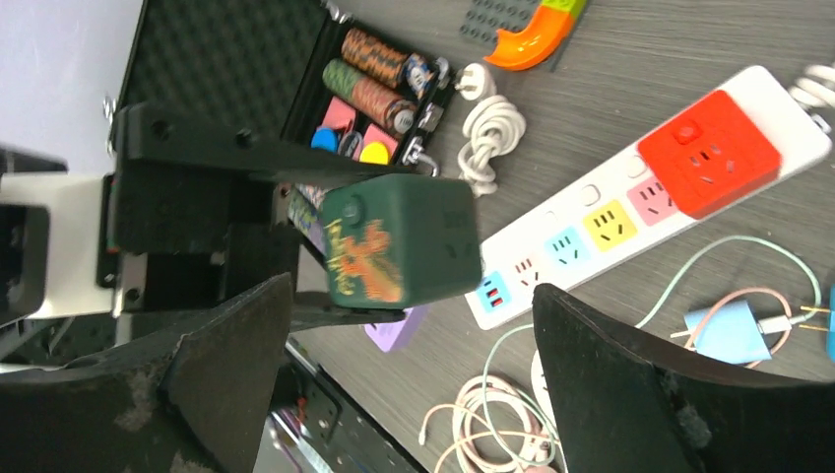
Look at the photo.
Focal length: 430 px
**To push the long white plastic power strip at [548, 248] toward the gripper, which side of it should your hand go on, left or right, as seen from the camera?**
right

**If you kept only the pixel columns with index above width / 2, would the long white plastic power strip still be visible?**
yes

**With respect to the white plug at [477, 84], does a leftward slide of the gripper in the camera image move it away from it or toward it?**
away from it

